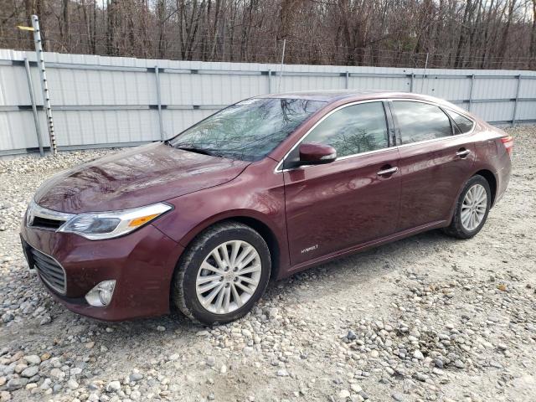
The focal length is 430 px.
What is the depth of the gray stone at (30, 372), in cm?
256.6
